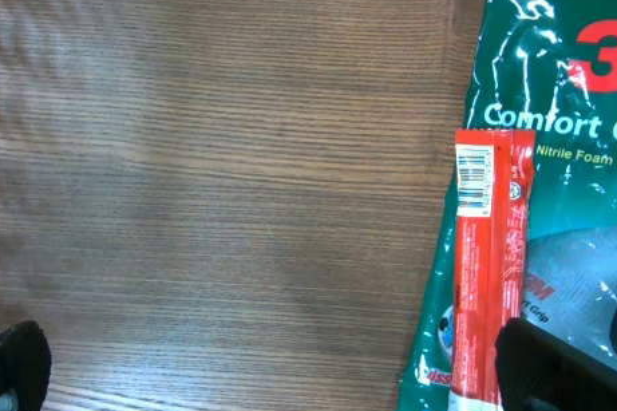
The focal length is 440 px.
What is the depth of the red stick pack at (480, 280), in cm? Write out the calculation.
Physical size ≈ 2.9 cm
Edges: (455, 279), (523, 282)
Apparent size = √((523 - 455)² + (282 - 279)²) = 68 px
Distance from the camera = focal length · physical size / apparent size = 440 · 2.9 / 68 = 18.8 cm
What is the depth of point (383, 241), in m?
0.217
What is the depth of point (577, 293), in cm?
18.7
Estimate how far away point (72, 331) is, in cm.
23.5
